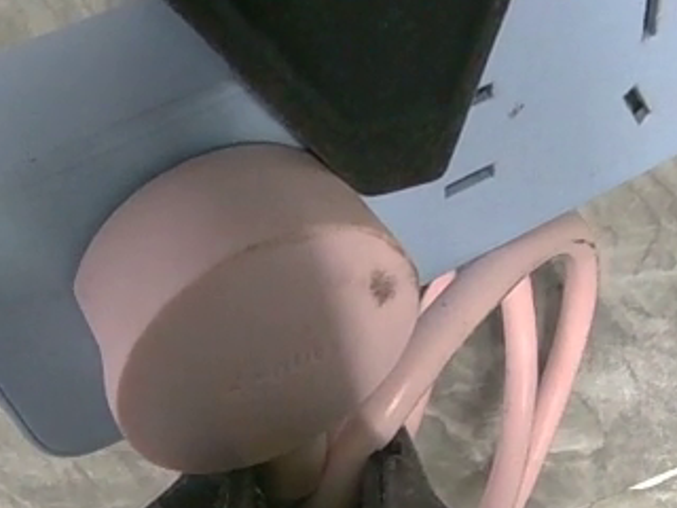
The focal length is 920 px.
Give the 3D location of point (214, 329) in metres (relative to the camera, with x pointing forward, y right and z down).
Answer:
(0.092, -0.012, 0.008)

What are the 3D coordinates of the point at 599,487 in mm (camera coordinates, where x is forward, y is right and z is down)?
(214, 63, 56)

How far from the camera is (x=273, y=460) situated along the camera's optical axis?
11.5 centimetres

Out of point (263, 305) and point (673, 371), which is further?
point (673, 371)

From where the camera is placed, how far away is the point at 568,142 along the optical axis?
12.5 cm

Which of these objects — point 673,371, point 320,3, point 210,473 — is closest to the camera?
point 320,3

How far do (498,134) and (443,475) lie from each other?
4.88 inches

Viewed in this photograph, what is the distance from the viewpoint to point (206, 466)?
104 millimetres

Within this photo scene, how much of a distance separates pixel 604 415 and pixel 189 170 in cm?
14.7

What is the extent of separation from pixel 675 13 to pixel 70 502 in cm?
19.1

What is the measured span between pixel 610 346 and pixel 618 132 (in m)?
0.091

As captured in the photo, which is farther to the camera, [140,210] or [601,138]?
[601,138]

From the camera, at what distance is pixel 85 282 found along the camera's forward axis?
0.318ft

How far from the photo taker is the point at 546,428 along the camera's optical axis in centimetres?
19.8

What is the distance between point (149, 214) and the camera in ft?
0.305

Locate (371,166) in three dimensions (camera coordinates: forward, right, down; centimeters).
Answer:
(10.0, 0.4, -0.9)

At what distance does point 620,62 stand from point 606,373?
10.6cm

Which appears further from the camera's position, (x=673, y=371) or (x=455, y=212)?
(x=673, y=371)

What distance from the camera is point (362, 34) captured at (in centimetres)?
8.5

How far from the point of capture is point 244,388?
9.9 centimetres

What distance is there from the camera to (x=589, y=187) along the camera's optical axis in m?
0.132

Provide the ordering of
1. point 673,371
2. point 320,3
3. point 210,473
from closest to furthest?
point 320,3 → point 210,473 → point 673,371

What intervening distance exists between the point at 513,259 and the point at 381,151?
0.159 ft
